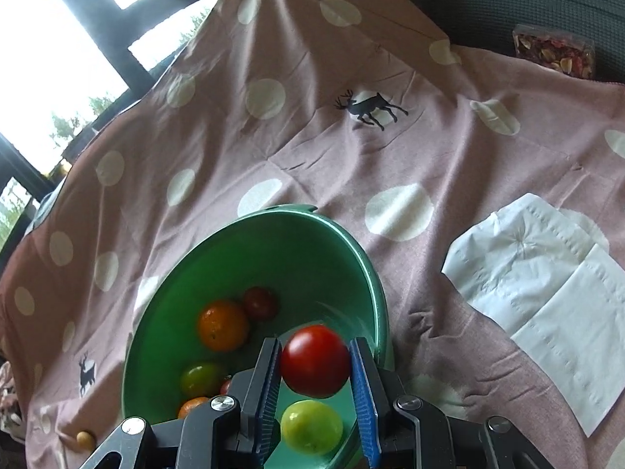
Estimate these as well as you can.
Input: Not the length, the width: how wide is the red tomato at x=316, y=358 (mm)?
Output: 27
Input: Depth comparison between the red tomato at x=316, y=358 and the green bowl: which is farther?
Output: green bowl
